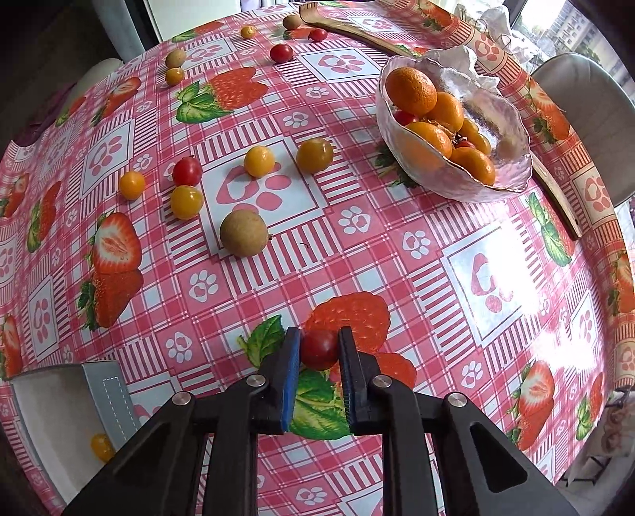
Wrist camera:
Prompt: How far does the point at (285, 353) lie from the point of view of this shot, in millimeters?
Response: About 97 millimeters.

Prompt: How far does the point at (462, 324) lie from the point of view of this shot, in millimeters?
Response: About 136 millimeters.

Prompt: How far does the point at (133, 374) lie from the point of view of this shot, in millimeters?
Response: About 117 millimeters.

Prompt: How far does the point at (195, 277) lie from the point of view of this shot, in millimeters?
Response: About 134 millimeters.

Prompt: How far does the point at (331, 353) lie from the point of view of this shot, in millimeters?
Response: About 113 millimeters.

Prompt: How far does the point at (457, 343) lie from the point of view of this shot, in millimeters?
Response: About 133 millimeters.

